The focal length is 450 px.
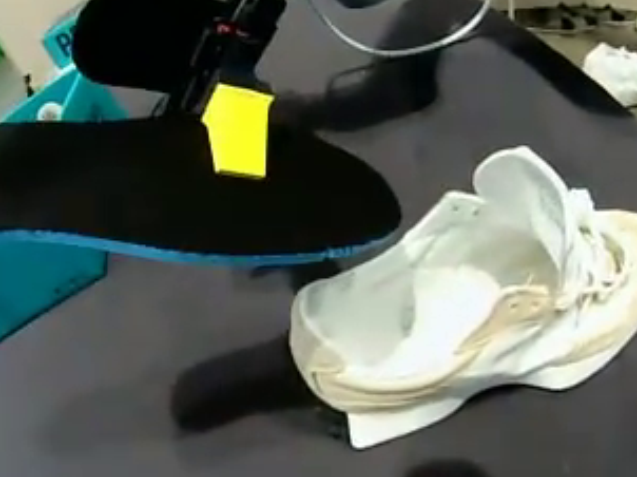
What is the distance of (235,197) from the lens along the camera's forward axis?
162mm

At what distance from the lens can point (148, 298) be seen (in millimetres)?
432

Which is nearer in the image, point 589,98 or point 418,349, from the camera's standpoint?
point 418,349

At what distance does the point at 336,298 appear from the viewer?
25.3 centimetres

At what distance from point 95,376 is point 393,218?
0.351 metres

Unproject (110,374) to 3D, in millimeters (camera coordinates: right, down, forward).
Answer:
(-207, 119, 389)

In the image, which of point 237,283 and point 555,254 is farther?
point 237,283

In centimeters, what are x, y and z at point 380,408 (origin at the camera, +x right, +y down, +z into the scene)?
(3.6, 10.2, 25.2)

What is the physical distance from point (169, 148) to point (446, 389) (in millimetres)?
196

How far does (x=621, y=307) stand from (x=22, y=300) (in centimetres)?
59.8

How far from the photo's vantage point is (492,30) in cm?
61.0

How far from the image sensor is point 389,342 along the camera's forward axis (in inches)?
10.01

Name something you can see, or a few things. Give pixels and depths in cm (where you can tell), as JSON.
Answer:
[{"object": "shoe", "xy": [484, 311]}, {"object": "insole", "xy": [104, 193], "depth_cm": 13.9}]

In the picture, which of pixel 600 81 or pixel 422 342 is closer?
pixel 422 342

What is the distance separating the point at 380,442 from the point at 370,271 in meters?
0.120

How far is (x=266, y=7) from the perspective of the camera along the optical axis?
21.3 centimetres

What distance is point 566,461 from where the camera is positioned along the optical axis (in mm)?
236

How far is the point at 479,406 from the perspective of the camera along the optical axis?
27.9 cm
